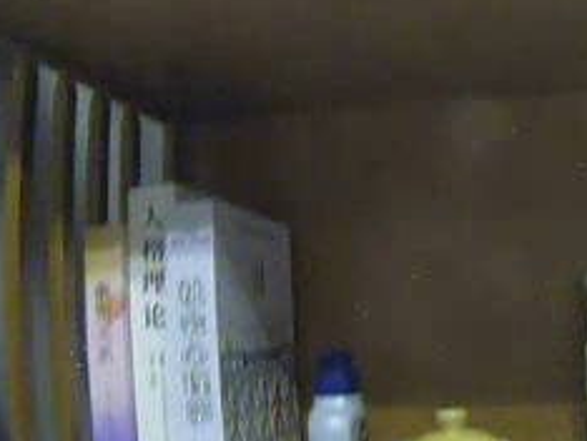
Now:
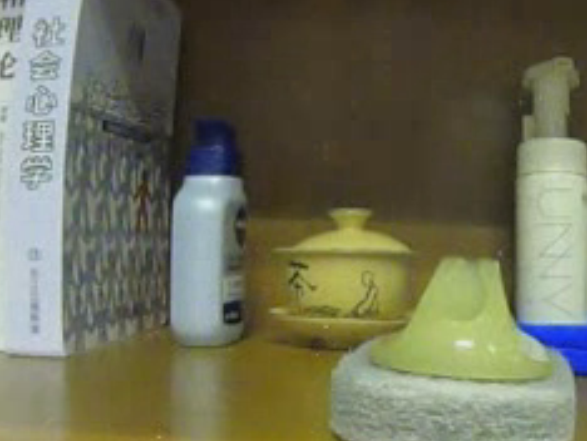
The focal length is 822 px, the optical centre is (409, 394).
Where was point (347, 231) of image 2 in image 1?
[450, 432]
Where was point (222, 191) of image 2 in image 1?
[346, 409]
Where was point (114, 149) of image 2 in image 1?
[253, 374]
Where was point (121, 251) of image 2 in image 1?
out of view
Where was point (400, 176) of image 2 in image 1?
[493, 359]
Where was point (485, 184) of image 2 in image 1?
[566, 361]
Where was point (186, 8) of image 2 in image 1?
[292, 224]
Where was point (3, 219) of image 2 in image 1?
out of view
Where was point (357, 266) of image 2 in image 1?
out of view
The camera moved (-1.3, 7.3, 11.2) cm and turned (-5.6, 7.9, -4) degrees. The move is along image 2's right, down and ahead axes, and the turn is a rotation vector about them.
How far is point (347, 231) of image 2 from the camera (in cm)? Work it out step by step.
In image 1: (450, 432)
Lens distortion: too large to triangulate
Depth ≈ 44.0 cm
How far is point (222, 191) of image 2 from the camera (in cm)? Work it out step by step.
In image 1: (346, 409)
Lens distortion: too large to triangulate
Depth ≈ 41.6 cm
